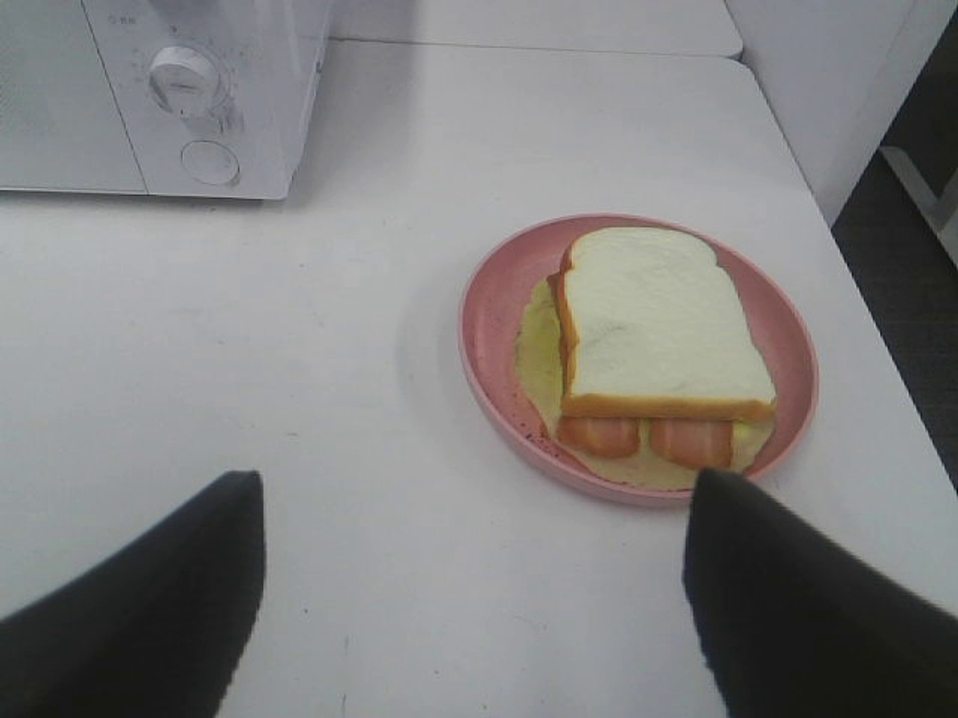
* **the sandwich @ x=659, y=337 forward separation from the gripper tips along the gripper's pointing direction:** 27.1 cm
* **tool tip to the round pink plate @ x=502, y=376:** 31.3 cm
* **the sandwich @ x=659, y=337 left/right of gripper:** Right
